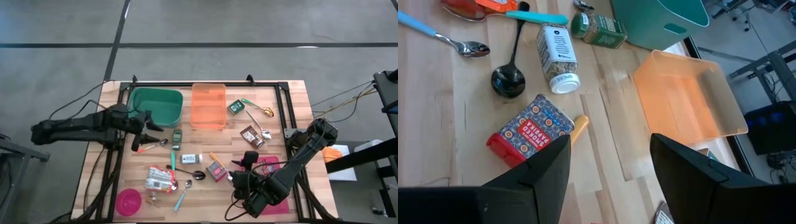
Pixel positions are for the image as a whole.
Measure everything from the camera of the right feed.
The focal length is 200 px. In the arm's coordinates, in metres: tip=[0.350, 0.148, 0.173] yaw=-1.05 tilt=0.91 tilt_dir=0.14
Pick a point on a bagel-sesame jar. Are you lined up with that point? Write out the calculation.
Bagel-sesame jar: pixel (556, 56)
Where the gripper would land if it went straight down: (541, 183)
Offset right in the image ≈ -0.009 m (measured parallel to the ground, though from here the point appears right of the landing spot)
Offset up in the image ≈ 0.171 m
Image right, in the arm's axes = (cos(yaw), sin(yaw)) = (cos(-1.05), sin(-1.05)) = (0.498, -0.867)
Image up, in the arm's axes = (-sin(yaw), cos(yaw)) = (0.867, 0.498)
Move = offset right * image right + offset up * image up = -0.009 * (0.498, -0.867) + 0.171 * (0.867, 0.498) = (0.144, 0.093) m
Target = tip + move = (0.350, 0.148) + (0.144, 0.093) = (0.494, 0.241) m
Distance to move = sqrt(0.144^2 + 0.093^2) = 0.171 m
Lined up (within 0.02 m)? 0.171 >= 0.02, so no
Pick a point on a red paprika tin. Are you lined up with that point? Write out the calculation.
Red paprika tin: pixel (530, 132)
Where the gripper would land if it went straight down: (541, 183)
Offset right in the image ≈ -0.028 m
Offset up in the image ≈ 0.050 m
Image right, in the arm's axes = (cos(yaw), sin(yaw)) = (cos(-1.05), sin(-1.05)) = (0.498, -0.867)
Image up, in the arm's axes = (-sin(yaw), cos(yaw)) = (0.867, 0.498)
Move = offset right * image right + offset up * image up = -0.028 * (0.498, -0.867) + 0.050 * (0.867, 0.498) = (0.029, 0.049) m
Target = tip + move = (0.350, 0.148) + (0.029, 0.049) = (0.379, 0.197) m
Distance to move = sqrt(0.029^2 + 0.049^2) = 0.057 m
Lined up (within 0.02 m)? 0.057 >= 0.02, so no
